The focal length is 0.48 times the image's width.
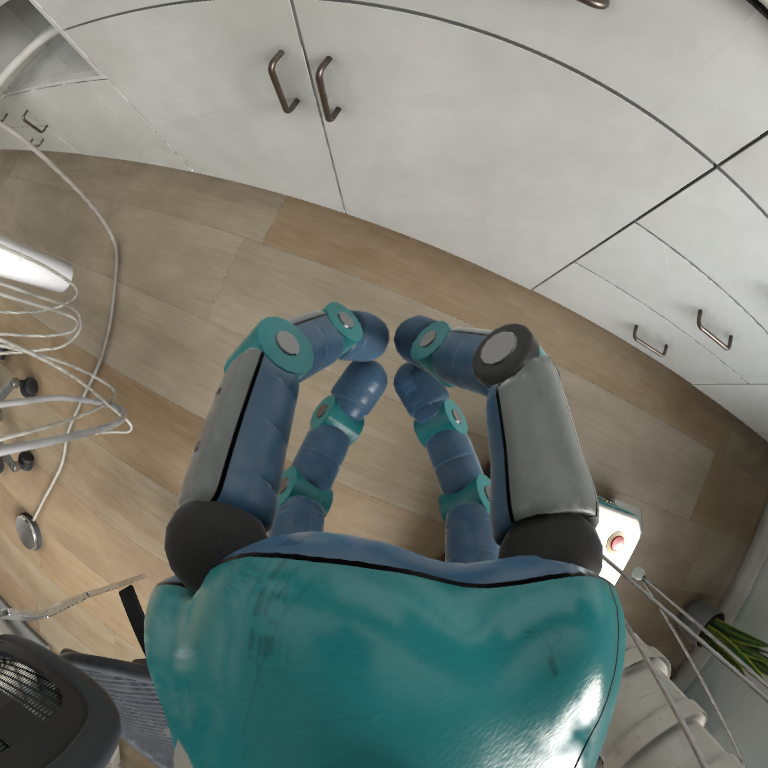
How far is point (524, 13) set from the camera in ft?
0.565

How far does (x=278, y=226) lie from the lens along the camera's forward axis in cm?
84.4

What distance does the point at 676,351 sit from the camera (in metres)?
0.637

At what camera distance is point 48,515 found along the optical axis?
85.4 cm

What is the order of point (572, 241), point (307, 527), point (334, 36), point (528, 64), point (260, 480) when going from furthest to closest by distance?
point (572, 241) → point (334, 36) → point (528, 64) → point (307, 527) → point (260, 480)

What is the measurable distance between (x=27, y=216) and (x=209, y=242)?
97.8cm

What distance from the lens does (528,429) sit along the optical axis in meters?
0.056

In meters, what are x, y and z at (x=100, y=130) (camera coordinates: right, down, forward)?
(-0.719, -0.643, 0.586)

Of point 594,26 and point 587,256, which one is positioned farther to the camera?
point 587,256

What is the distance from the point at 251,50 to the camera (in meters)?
0.303

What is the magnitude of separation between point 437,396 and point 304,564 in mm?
94

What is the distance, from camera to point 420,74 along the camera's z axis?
0.959ft

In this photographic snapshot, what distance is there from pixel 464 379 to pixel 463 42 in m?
0.345

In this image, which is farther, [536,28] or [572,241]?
[572,241]

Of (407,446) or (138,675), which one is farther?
(407,446)

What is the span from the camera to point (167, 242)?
0.848 m

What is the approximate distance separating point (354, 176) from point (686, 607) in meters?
1.611

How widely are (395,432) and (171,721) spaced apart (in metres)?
0.813

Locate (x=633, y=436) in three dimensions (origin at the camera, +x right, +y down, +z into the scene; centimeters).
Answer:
(66.9, 14.1, 83.3)

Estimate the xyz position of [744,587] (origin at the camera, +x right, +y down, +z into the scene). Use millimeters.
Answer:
(1350, 762, 758)

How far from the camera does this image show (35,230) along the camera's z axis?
85.6cm

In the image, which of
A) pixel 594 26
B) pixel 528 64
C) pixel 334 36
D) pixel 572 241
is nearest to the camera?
pixel 594 26

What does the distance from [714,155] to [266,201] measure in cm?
92.6
